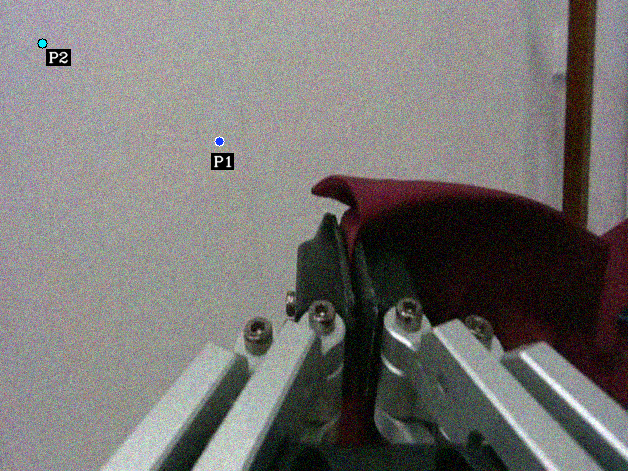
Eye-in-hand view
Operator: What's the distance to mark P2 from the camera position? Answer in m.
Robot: ~0.501 m
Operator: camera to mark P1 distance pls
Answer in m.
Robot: ~0.595 m
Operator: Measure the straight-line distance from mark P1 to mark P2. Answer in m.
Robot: ~0.288 m
